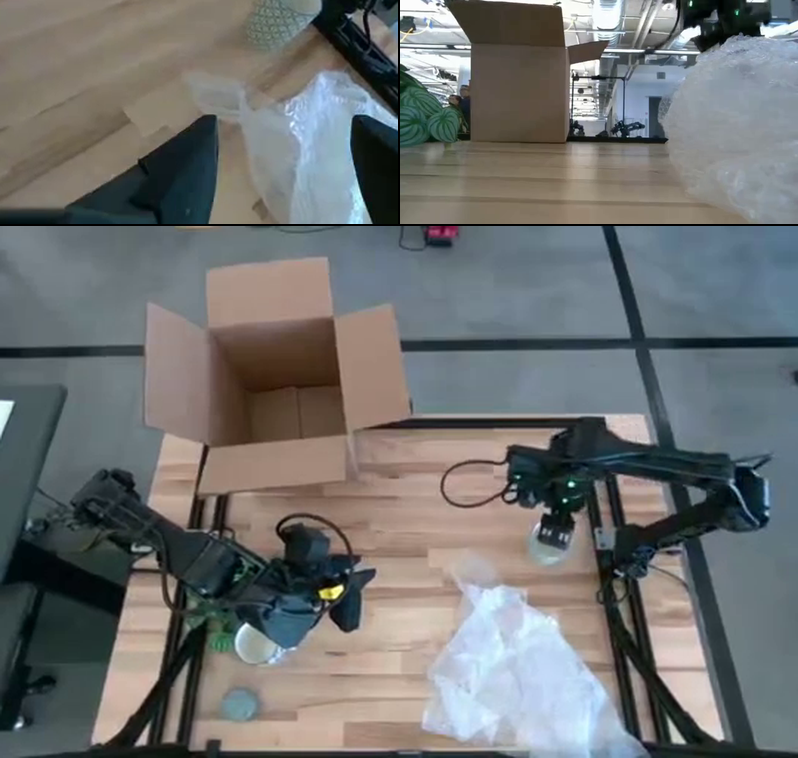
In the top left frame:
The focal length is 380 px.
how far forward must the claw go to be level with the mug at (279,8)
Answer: 41.5 centimeters
